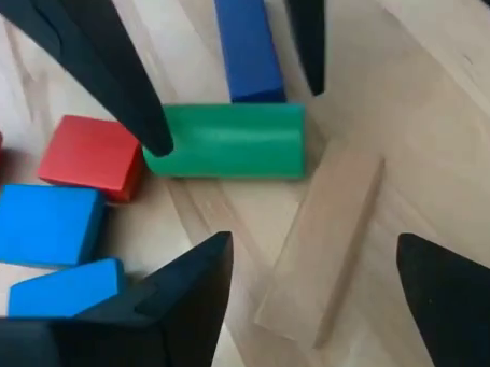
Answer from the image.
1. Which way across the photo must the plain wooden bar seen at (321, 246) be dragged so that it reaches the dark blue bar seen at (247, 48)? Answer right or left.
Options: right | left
left
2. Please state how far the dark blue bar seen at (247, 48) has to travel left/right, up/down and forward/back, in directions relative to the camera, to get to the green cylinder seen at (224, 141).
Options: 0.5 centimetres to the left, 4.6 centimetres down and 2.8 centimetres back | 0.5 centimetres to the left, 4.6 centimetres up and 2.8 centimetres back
0.5 centimetres to the left, 4.6 centimetres down and 2.8 centimetres back
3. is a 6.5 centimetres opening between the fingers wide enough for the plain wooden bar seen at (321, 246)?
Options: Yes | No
Yes
